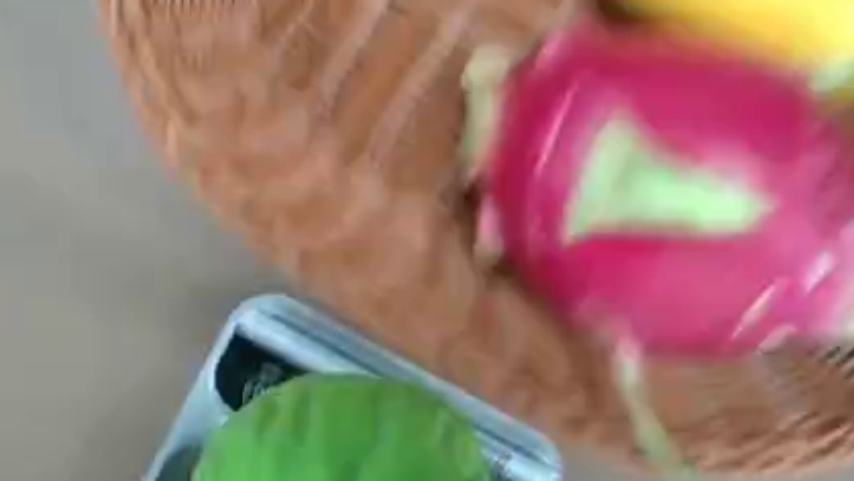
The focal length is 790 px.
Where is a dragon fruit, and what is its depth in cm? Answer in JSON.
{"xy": [671, 192], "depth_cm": 18.9}
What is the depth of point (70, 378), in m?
0.33
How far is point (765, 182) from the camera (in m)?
0.20
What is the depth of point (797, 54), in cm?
24.8
